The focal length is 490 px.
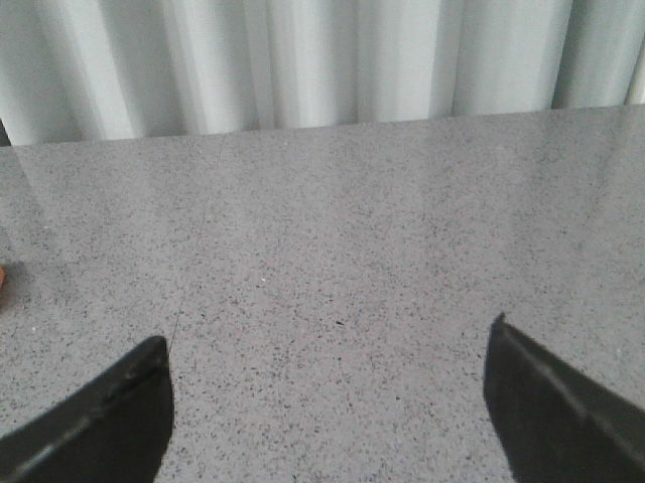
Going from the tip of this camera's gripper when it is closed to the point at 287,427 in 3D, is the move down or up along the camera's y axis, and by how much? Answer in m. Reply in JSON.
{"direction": "down", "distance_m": 0.088}

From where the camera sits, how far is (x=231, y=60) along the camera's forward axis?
0.61 m

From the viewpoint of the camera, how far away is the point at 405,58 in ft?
2.06

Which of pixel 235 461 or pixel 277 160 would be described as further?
pixel 277 160

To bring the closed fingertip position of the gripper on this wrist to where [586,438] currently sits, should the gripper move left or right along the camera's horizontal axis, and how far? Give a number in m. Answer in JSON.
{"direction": "right", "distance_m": 0.037}

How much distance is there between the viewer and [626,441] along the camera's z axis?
68mm

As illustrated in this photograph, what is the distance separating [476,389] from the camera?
318mm

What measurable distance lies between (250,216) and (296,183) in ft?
0.25

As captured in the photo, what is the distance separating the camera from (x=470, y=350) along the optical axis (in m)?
0.34

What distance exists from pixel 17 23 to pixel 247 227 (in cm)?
38.7

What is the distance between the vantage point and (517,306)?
1.235 feet

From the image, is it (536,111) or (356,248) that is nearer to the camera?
(356,248)

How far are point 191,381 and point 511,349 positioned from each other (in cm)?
27.5

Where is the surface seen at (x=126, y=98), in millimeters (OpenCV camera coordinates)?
(-240, -164, 621)

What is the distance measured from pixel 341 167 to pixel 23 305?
337 mm

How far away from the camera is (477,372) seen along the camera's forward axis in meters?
0.33

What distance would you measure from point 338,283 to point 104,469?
328 millimetres

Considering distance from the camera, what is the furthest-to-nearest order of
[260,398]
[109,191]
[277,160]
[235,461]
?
[277,160] > [109,191] > [260,398] > [235,461]

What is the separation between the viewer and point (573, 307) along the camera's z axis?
374 millimetres

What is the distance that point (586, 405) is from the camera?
0.08 m

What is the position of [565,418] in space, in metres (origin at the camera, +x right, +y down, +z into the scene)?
(0.040, 0.030, 0.081)

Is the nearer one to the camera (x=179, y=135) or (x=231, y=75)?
(x=231, y=75)

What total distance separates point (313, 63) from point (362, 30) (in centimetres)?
7.3

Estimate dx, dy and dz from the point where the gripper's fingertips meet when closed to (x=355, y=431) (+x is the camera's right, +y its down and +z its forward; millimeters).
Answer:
(19, 89, 182)

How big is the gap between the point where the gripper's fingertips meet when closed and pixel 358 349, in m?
0.24

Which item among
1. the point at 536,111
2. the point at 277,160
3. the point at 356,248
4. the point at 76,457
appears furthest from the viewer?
the point at 536,111

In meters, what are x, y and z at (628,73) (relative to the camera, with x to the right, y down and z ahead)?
(0.411, -0.208, 0.665)
